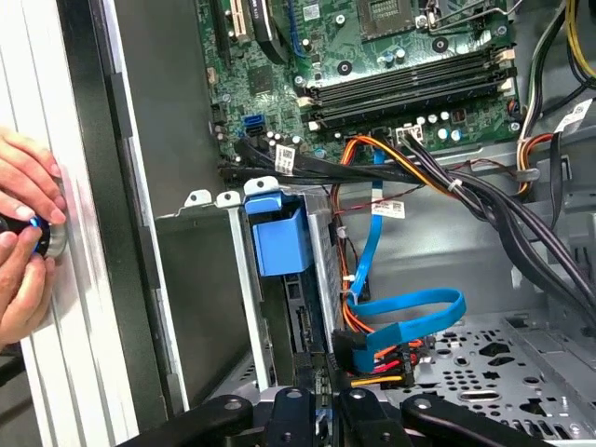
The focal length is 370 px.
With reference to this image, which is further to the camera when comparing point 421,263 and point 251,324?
point 421,263

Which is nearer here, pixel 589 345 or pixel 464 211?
pixel 589 345

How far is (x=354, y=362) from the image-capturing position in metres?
0.13

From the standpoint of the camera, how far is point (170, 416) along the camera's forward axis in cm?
18.5

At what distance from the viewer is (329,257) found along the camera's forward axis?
22.0 centimetres

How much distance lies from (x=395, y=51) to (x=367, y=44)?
0.92 inches

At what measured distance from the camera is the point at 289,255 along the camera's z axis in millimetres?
180

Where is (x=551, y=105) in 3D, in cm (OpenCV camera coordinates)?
(19.5, -9.3, 27.9)

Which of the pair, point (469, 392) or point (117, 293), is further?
point (469, 392)

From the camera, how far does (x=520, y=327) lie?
29.2 centimetres

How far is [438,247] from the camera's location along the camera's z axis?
31.6 cm

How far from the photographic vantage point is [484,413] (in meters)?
0.20

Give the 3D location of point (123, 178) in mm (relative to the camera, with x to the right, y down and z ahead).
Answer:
(-84, -24, 179)

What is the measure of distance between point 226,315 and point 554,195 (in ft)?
0.79

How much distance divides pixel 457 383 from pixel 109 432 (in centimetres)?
38.1

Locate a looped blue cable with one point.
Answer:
(409, 325)

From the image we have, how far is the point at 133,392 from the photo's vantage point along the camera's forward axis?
0.19 meters

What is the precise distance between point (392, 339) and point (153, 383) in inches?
4.80
